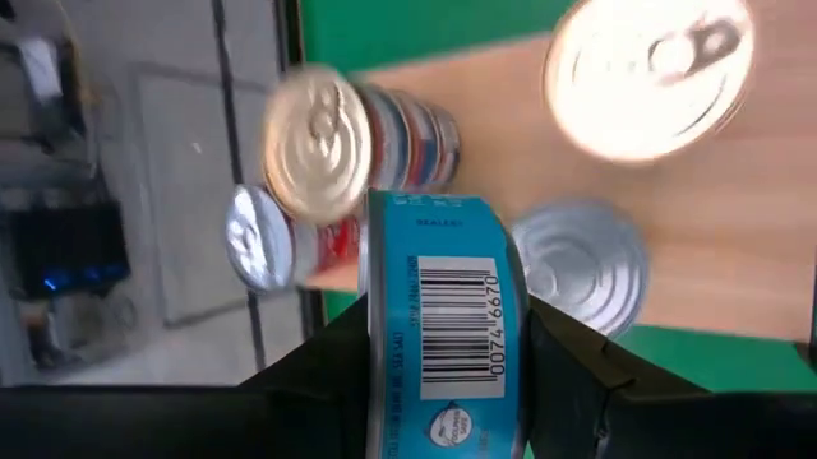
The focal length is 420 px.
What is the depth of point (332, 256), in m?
0.332
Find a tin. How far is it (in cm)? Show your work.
Position in the image: (580, 242)
Edges: (520, 220), (645, 292)
Size in the image = √((645 − 520)² + (292 − 220)²) = 144 px
Actual size ≈ 8.5 cm
Distance = focal length × actual size / size in the image = 420 × 8.5 / 144 = 24.8 cm
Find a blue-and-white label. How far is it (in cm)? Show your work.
Position in the image: (452, 295)
Edges: (385, 326), (518, 327)
Size in the image = √((518 − 385)² + (327 − 326)²) = 133 px
Actual size ≈ 2.7 cm
Distance = focal length × actual size / size in the image = 420 × 2.7 / 133 = 8.5 cm
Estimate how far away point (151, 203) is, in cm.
223.8
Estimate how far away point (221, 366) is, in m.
2.159
